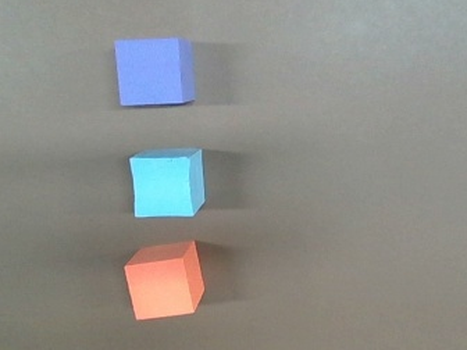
Q: If the blue block at <156, 68> swapped spots with whatever lies at the centre of the frame, would the centre item head right or left?
A: left
Q: From the viewpoint of someone looking out from the camera, is the blue block at <156, 68> on their right or left?
A: left
